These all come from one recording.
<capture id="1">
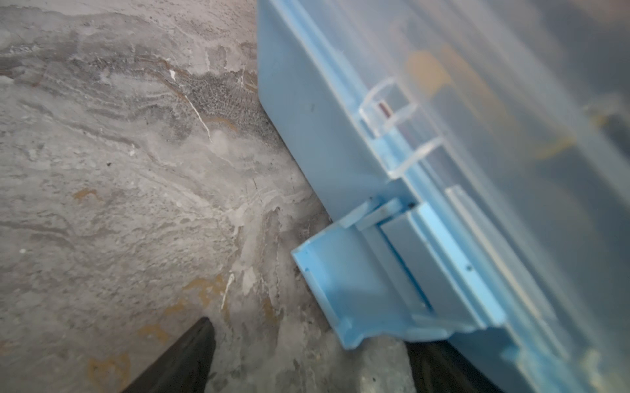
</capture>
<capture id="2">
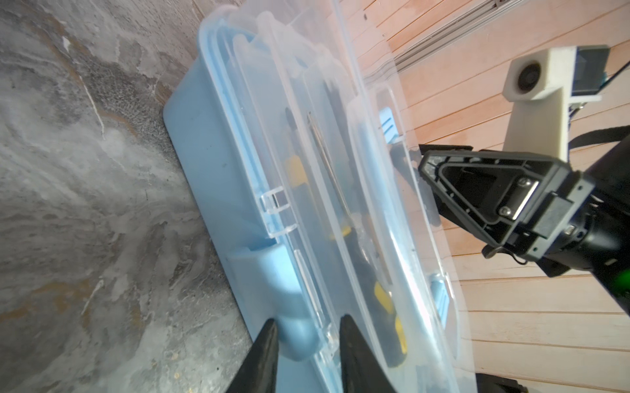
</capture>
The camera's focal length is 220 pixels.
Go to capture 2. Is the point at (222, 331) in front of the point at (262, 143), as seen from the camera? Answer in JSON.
{"result": false}
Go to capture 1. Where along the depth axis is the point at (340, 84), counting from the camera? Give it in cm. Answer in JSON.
{"result_cm": 7.3}
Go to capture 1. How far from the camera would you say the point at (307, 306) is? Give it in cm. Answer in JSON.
{"result_cm": 11.3}
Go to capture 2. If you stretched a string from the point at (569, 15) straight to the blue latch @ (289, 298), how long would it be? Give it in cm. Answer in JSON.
{"result_cm": 87.8}
